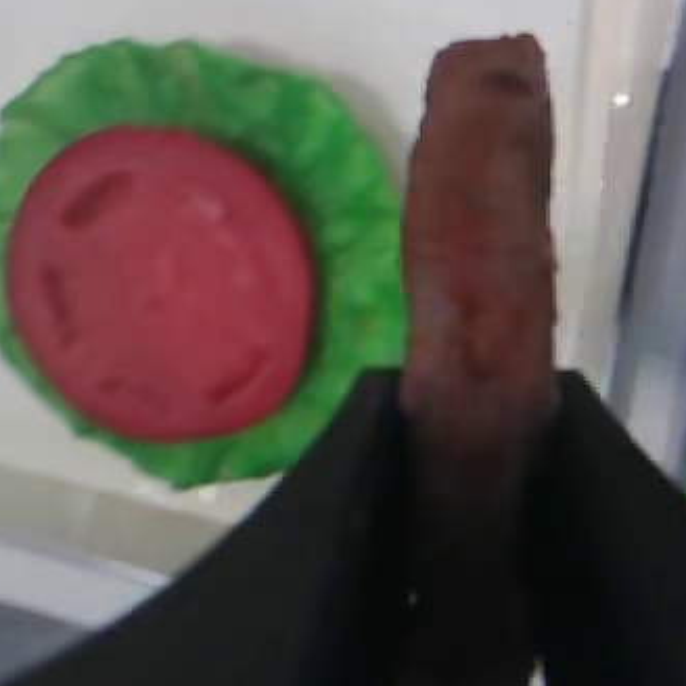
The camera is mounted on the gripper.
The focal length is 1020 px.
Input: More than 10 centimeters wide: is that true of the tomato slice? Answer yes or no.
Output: No.
